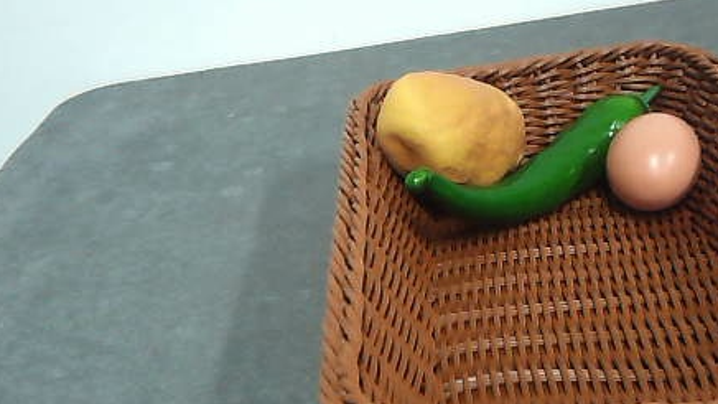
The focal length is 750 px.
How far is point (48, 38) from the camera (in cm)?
69.8
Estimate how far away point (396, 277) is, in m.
0.31
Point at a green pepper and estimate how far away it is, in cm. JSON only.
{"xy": [531, 178], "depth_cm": 37.4}
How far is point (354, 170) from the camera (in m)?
0.35
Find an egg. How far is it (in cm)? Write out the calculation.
Pixel: (651, 159)
Endpoints: (653, 112), (653, 211)
Size in the image = 211 − 112 = 99 px
Actual size ≈ 4.9 cm
Distance from the camera = focal length × actual size / size in the image = 750 × 4.9 / 99 = 37.1 cm
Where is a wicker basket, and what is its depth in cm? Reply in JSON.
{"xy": [376, 361], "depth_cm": 25.0}
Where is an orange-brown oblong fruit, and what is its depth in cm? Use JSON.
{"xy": [448, 126], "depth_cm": 35.2}
